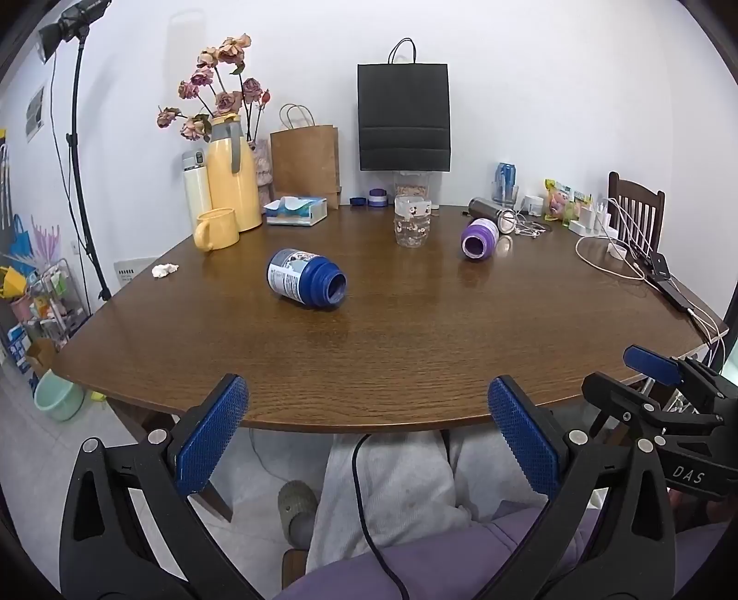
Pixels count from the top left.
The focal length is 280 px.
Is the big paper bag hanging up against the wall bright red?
No, that bag is black.
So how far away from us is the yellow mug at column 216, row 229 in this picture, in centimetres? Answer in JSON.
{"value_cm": 54.4}
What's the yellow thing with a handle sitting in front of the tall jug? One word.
Mug
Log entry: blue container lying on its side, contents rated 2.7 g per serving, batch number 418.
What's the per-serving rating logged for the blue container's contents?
It's logged at 2.7 g per serving.
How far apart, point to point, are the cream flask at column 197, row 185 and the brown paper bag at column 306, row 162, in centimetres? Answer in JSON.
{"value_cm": 34.4}
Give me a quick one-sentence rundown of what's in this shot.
A gripper faces a brown wooden table holding bottles, a jug, a mug, flowers and cables, with paper bags by a white wall behind it.
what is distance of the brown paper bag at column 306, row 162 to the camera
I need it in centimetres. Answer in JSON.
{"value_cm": 78.0}
